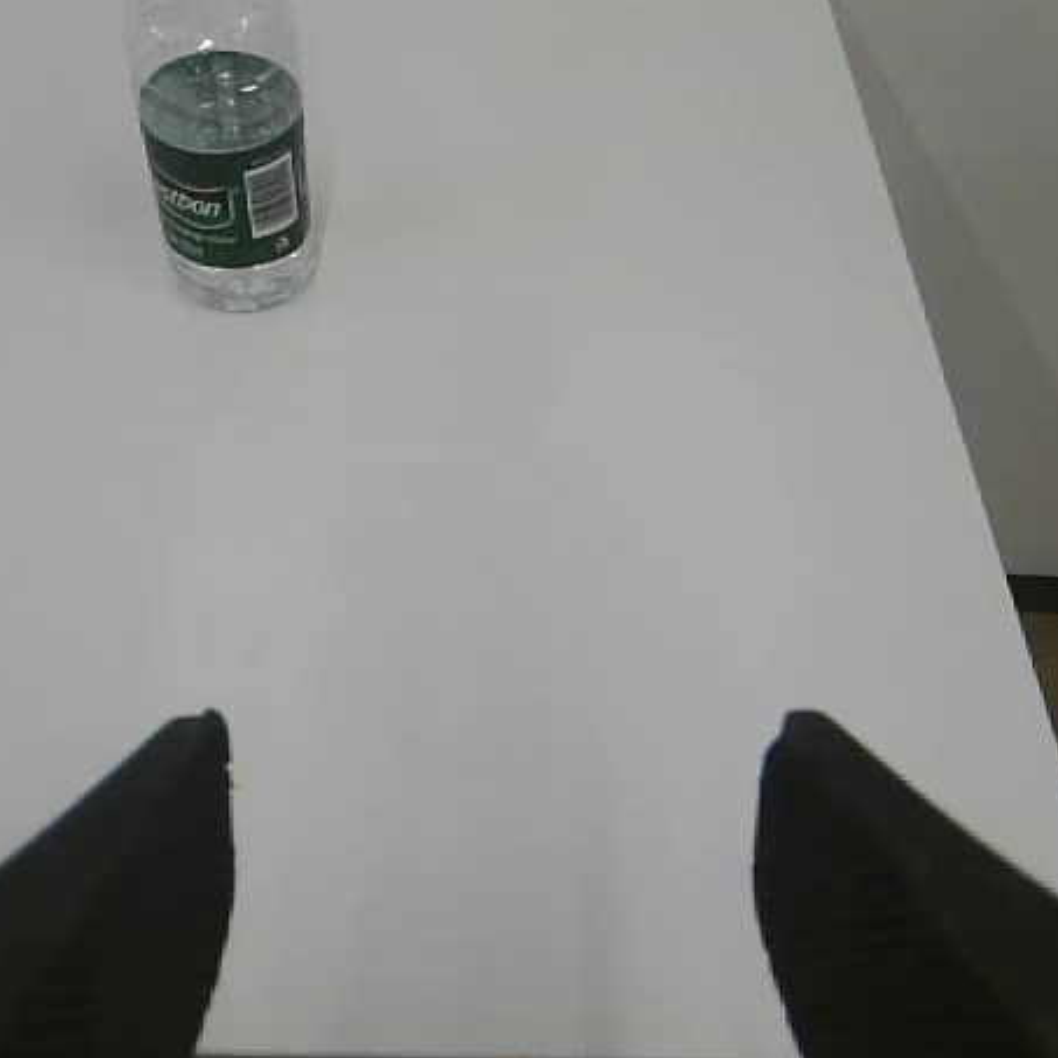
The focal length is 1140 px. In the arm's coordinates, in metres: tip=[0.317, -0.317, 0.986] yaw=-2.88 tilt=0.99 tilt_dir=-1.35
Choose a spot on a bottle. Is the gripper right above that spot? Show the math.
Bottle: at (211, 59)
Going straight down, the gripper lands at: (424, 1050)
Gap right in the image ≈ -0.078 m
Gap up in the image ≈ 0.295 m
Image right, in the arm's axes = (cos(yaw), sin(yaw)) = (cos(-2.88), sin(-2.88)) = (-0.966, -0.259)
Image up, in the arm's axes = (-sin(yaw), cos(yaw)) = (0.259, -0.966)
Move = gap right × image right + gap up × image up = -0.078 × (-0.966, -0.259) + 0.295 × (0.259, -0.966) = (0.152, -0.265) m
Goal = tip + move = (0.317, -0.317) + (0.152, -0.265) = (0.469, -0.582) m
Distance to move = √(0.152² + (-0.265)²) = 0.305 m
Lined up (within 0.02 m)? 0.305 ≥ 0.02, so no
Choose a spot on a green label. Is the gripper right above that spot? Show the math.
Green label: at (232, 206)
Going straight down, the gripper lands at: (424, 1050)
Gap right in the image ≈ -0.075 m
Gap up in the image ≈ 0.280 m
Image right, in the arm's axes = (cos(yaw), sin(yaw)) = (cos(-2.88), sin(-2.88)) = (-0.966, -0.259)
Image up, in the arm's axes = (-sin(yaw), cos(yaw)) = (0.259, -0.966)
Move = gap right × image right + gap up × image up = -0.075 × (-0.966, -0.259) + 0.280 × (0.259, -0.966) = (0.145, -0.251) m
Goal = tip + move = (0.317, -0.317) + (0.145, -0.251) = (0.462, -0.568) m
Distance to move = √(0.145² + (-0.251)²) = 0.290 m
Lined up (within 0.02 m)? 0.290 ≥ 0.02, so no
